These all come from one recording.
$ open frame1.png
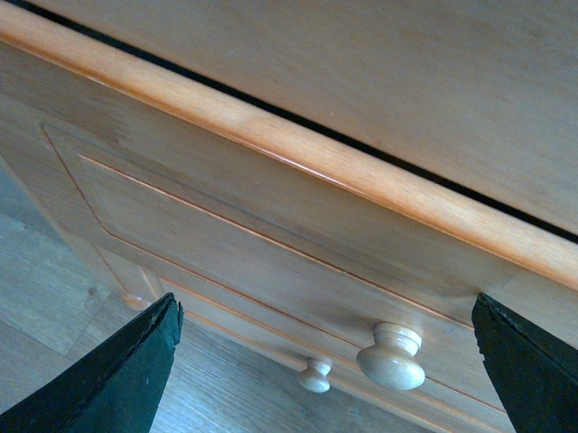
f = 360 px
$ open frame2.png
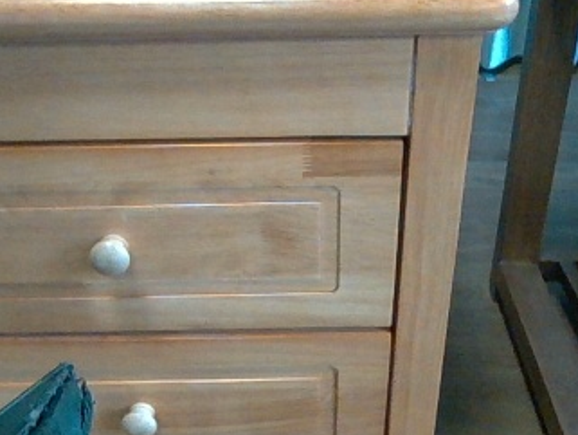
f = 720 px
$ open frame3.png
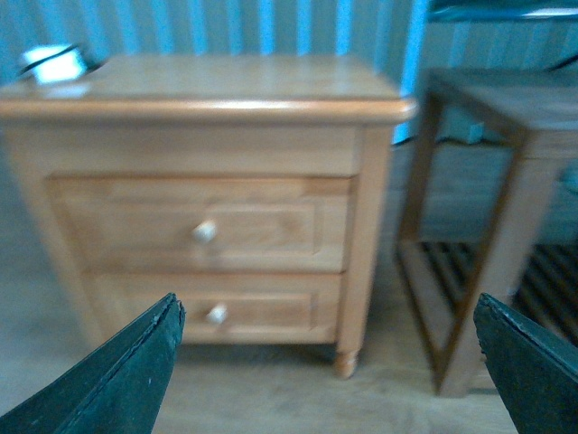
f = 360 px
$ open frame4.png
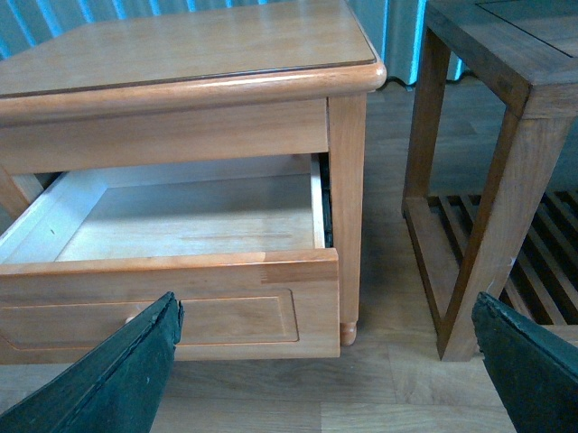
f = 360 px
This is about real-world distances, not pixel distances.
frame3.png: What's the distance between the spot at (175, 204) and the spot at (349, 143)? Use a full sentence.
The real-world distance between the spot at (175, 204) and the spot at (349, 143) is approximately 22.6 cm.
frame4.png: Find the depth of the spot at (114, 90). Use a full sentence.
Seen from the camera, the spot at (114, 90) lies at a depth of 34.0 cm.
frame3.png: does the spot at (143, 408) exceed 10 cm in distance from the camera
No.
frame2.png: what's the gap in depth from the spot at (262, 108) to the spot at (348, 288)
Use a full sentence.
Seen from the camera, the spot at (348, 288) lies further off than the spot at (262, 108) by about 6.8 cm.
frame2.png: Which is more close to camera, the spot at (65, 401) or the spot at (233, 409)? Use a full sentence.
Between the spot at (65, 401) and the spot at (233, 409), the one closer to the camera is the spot at (65, 401).
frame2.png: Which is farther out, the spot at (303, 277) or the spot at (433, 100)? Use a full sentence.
Between the spot at (433, 100) and the spot at (303, 277), the one that lies farther from the camera is the spot at (303, 277).
